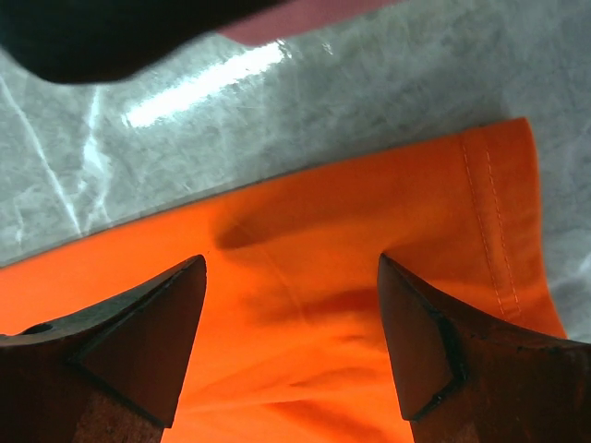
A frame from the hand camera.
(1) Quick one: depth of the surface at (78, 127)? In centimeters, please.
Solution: ~14.8 centimeters
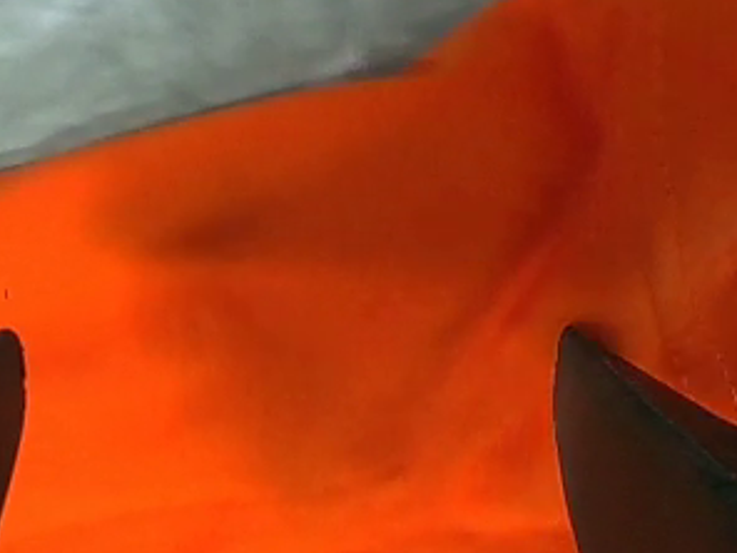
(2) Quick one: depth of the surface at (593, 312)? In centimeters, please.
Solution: ~15.2 centimeters
